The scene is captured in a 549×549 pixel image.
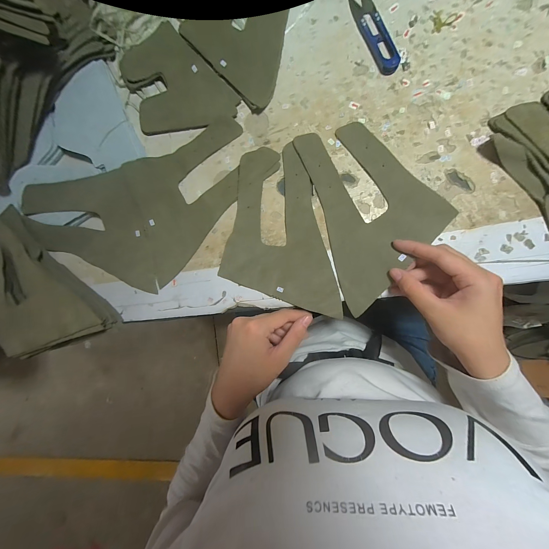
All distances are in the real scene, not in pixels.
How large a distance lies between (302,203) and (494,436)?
0.839 feet

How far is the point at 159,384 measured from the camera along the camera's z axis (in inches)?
52.01

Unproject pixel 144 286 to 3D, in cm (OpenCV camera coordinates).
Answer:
(-17.4, 1.6, 32.3)

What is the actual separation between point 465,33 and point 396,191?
0.18 metres

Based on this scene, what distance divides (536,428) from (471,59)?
0.37 metres

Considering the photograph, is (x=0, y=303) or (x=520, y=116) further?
(x=0, y=303)

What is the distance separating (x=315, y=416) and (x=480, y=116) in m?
0.34

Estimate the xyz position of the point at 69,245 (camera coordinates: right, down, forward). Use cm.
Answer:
(-28.8, -4.1, 33.9)

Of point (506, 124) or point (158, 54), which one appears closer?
point (506, 124)

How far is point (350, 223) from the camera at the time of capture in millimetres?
274

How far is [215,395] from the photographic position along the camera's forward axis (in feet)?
0.83

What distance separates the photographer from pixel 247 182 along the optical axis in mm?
290

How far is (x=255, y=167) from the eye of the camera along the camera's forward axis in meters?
0.29

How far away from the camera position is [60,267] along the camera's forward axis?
332mm

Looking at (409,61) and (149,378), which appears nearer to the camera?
(409,61)

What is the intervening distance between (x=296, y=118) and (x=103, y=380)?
1.64 meters

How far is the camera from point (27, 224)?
32.8 cm

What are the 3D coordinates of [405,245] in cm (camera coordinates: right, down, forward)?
(13.3, -3.0, 24.5)

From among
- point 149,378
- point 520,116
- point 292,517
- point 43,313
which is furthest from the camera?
point 149,378

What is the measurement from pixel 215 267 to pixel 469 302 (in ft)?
0.86

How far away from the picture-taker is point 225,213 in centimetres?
30.0

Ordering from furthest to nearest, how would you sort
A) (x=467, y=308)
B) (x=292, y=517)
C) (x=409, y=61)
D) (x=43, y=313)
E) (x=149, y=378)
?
(x=149, y=378), (x=43, y=313), (x=409, y=61), (x=467, y=308), (x=292, y=517)

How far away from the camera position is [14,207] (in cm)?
32.8
